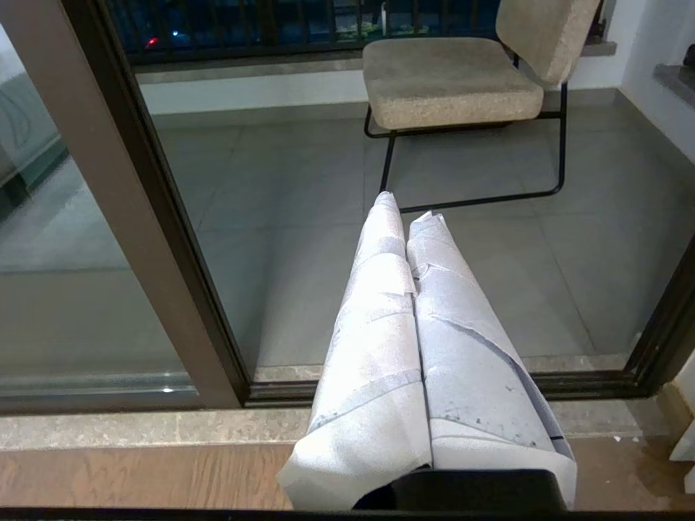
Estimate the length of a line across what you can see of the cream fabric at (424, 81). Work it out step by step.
Physical size ≈ 52.3 cm
Endpoints: (366, 86), (523, 74)
Size in the image = sqrt((523 - 366)^2 + (86 - 74)^2) = 157 px
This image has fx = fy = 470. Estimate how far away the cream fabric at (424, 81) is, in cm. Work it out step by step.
Depth = focal length * physical size / size in the image = 470 * 52.3 / 157 = 156.6 cm
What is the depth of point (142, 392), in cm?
108.7
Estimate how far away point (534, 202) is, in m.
1.68
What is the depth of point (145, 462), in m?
1.03
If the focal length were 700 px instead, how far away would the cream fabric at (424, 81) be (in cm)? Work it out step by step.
Depth = focal length * physical size / size in the image = 700 * 52.3 / 157 = 233.2 cm
